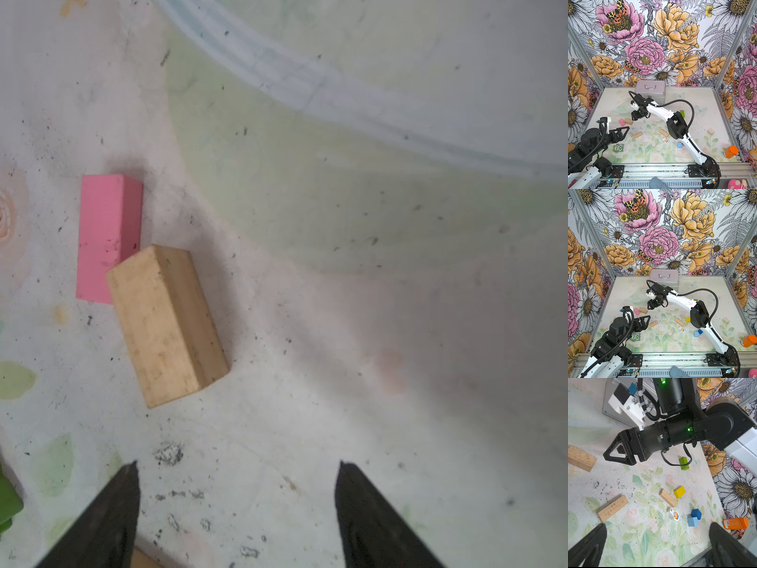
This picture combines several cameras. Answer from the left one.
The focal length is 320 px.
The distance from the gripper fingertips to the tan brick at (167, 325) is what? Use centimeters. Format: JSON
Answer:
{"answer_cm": 6.1}
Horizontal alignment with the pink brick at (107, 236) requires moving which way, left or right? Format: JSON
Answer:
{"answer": "left"}
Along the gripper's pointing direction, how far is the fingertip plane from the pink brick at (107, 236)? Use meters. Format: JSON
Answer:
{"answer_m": 0.094}
